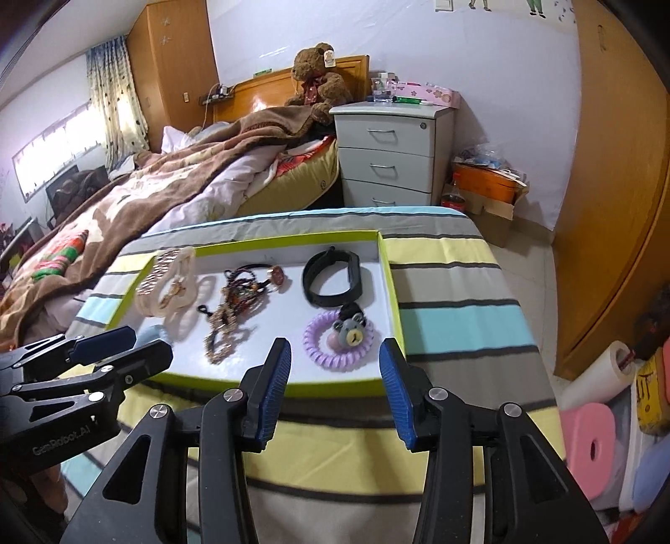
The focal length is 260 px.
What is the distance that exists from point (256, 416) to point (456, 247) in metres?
0.26

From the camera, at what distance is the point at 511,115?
0.77 m

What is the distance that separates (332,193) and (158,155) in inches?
55.18

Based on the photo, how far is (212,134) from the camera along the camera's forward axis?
110.1cm

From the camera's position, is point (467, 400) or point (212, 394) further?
point (212, 394)

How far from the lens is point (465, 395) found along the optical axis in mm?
149

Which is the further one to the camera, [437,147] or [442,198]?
[442,198]

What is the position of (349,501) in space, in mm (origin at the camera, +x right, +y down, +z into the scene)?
(9, 129, 110)

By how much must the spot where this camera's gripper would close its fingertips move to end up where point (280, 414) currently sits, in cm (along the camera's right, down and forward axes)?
(-3.7, 5.5, 2.8)

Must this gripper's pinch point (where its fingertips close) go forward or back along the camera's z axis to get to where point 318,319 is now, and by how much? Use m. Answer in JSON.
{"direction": "forward", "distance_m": 0.074}

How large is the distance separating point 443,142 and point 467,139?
0.28 m

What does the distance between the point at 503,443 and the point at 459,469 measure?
0.068ft

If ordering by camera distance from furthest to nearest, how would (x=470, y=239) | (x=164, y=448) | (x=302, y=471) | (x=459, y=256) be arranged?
(x=470, y=239) → (x=459, y=256) → (x=302, y=471) → (x=164, y=448)

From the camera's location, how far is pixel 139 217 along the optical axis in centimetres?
56.8

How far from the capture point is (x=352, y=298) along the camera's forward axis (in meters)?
0.22

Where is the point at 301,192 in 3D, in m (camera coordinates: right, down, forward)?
(-0.116, -0.323, 0.898)

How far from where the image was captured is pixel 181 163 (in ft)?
3.34

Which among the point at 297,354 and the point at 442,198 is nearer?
the point at 297,354

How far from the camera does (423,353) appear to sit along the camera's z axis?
0.590ft

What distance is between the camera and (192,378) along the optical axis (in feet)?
0.49

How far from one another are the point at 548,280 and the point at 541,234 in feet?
1.07

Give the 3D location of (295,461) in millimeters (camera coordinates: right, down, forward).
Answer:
(-24, 114, 132)

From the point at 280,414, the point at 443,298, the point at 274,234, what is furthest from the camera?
the point at 274,234

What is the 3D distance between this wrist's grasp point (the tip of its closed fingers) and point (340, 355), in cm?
5.6

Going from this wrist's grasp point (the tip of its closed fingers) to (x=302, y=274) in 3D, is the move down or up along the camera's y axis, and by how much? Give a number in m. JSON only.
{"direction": "up", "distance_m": 0.042}

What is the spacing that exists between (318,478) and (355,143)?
3.246 feet

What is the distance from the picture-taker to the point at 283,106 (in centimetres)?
98.0
